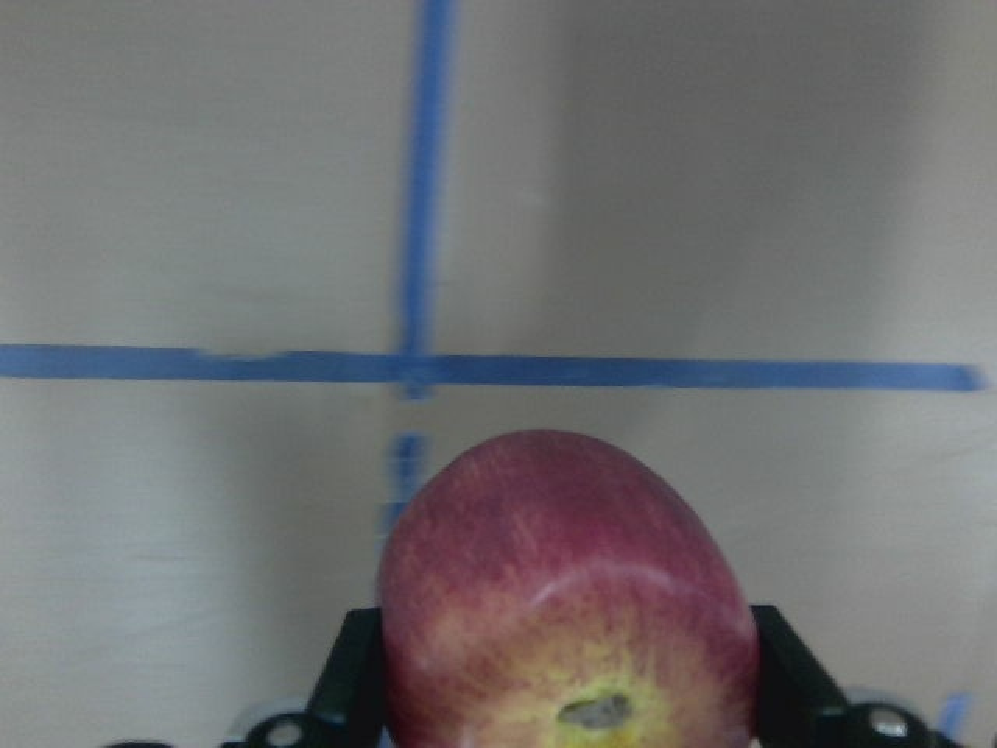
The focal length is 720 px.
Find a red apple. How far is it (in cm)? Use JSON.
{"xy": [566, 608], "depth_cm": 12.0}
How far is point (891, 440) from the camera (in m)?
0.270
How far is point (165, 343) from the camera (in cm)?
22.3
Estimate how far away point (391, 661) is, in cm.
13.2
